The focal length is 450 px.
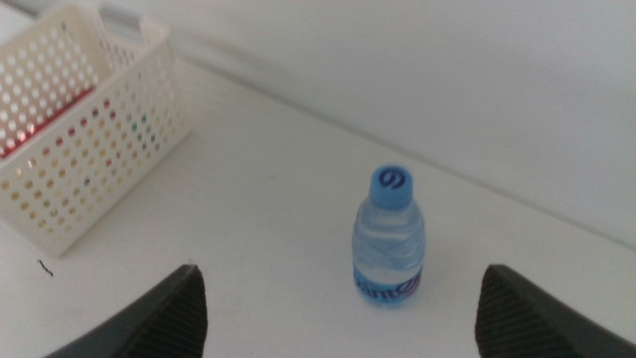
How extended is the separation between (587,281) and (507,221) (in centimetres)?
9.1

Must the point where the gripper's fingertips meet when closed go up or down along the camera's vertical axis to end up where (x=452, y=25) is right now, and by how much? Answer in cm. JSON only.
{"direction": "up", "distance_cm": 17.2}

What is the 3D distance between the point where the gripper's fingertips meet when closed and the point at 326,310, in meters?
0.33

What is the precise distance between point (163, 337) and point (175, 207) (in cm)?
45.2

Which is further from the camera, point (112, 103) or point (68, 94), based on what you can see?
point (68, 94)

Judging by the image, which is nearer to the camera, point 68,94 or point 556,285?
point 556,285

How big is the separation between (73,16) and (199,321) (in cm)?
57.7

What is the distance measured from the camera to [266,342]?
415mm

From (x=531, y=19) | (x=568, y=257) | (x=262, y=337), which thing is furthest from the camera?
(x=568, y=257)

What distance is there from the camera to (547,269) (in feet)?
1.44

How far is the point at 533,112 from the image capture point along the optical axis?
418mm

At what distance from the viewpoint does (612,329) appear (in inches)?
15.68

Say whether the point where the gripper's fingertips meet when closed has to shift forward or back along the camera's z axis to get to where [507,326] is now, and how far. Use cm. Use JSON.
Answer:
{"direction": "back", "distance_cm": 1.8}

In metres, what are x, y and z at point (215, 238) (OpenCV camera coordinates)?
(-0.106, 0.062, 0.494)

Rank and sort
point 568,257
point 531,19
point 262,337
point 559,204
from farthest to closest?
1. point 559,204
2. point 568,257
3. point 262,337
4. point 531,19

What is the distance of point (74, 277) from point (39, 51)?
280 mm

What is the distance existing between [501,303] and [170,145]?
53.1cm

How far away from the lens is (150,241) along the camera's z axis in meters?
0.50

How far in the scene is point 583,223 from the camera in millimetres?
472

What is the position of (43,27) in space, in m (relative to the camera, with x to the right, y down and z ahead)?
(-0.321, -0.184, 0.538)

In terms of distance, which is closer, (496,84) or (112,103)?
(496,84)

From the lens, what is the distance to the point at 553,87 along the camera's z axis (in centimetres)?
39.0

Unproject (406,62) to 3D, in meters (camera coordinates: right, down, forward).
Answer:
(0.097, -0.122, 0.460)

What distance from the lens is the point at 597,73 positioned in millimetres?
360

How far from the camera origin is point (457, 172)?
1.733 feet

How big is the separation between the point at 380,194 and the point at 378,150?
24.9cm

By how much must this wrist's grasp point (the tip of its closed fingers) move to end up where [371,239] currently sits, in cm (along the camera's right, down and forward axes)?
(3.9, 1.3, 23.0)
